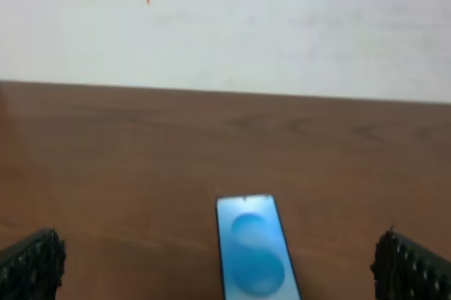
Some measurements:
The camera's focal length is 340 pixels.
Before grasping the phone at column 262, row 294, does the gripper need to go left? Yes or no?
No
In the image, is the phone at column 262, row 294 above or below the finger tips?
Below
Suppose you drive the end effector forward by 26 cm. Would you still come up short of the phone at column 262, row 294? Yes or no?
No
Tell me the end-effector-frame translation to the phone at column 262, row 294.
4.0 cm to the right, 21.9 cm down, 15.4 cm forward
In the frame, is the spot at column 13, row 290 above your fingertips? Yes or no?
No
